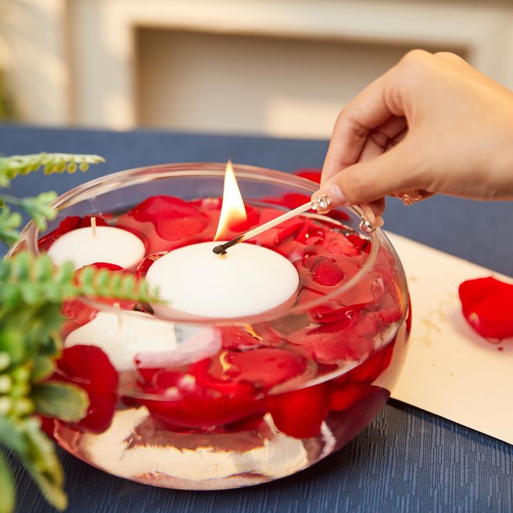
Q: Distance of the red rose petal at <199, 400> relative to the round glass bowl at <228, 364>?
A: roughly 2.1 centimetres
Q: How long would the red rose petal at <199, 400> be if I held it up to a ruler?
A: roughly 5.2 centimetres
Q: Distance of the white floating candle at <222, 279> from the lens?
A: roughly 47.3 centimetres
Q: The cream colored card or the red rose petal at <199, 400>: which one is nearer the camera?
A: the red rose petal
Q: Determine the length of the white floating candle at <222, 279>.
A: roughly 7.1 centimetres
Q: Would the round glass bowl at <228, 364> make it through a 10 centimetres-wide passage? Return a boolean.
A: false
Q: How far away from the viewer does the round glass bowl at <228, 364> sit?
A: roughly 43.9 centimetres
